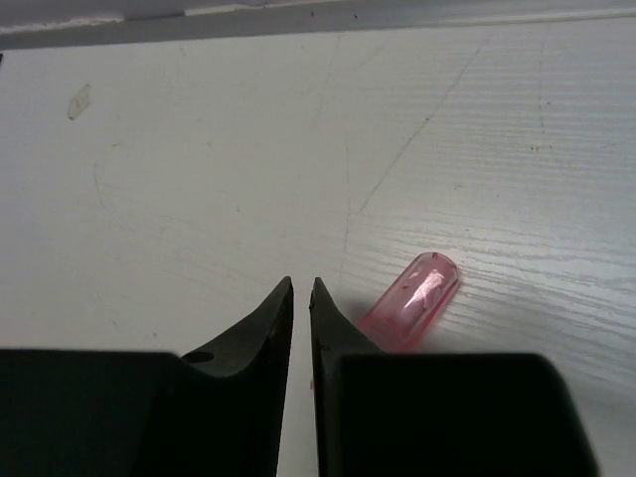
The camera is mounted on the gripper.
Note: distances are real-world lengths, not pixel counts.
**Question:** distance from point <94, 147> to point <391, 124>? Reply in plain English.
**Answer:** My estimate is 23.3 cm.

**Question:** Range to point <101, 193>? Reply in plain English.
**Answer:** Point <101, 193> sits about 28.3 cm away.

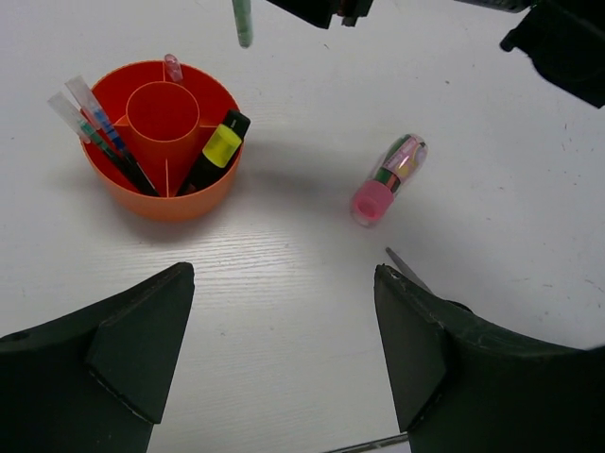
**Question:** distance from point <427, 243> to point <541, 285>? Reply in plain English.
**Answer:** My estimate is 18.6 cm.

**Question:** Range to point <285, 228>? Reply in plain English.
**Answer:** Point <285, 228> sits about 45.0 cm away.

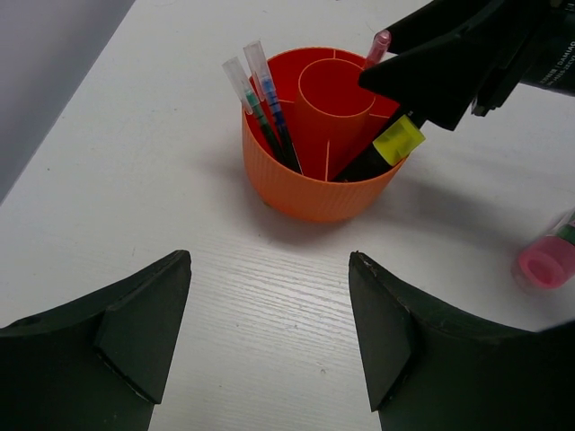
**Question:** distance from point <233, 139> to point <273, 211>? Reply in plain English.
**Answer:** My estimate is 9.8 cm.

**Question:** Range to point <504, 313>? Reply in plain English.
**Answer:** Point <504, 313> sits about 33.1 cm away.

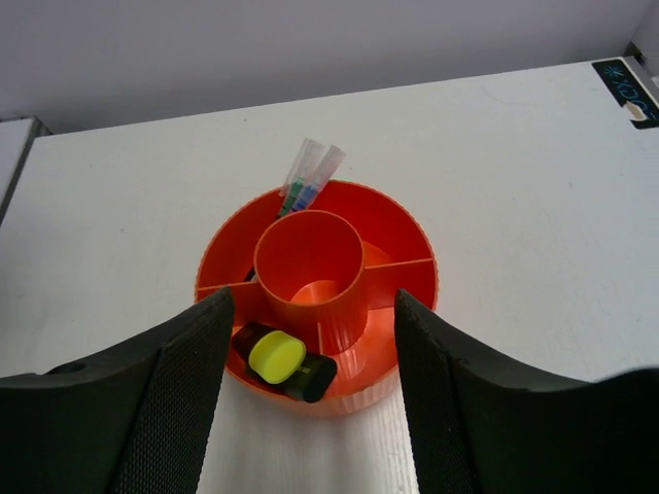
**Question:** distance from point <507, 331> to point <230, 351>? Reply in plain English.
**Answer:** My estimate is 21.2 cm.

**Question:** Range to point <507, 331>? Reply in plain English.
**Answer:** Point <507, 331> sits about 31.5 cm away.

